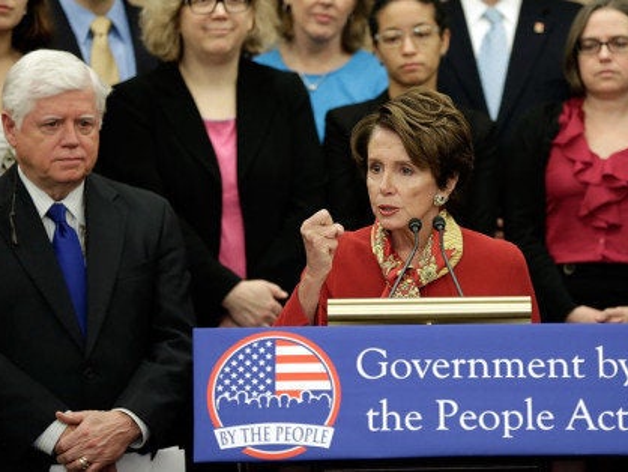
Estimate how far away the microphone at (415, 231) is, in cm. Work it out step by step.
Opposite edges: (415, 218), (394, 297)
True size across the line of sight: about 21.9 cm
Size in the image = sqrt((415 - 394)^2 + (297 - 218)^2) = 82 px
Focal length: about 3130 px
Distance from the camera = focal length * true size / size in the image = 3130 * 21.9 / 82 = 835.9 cm
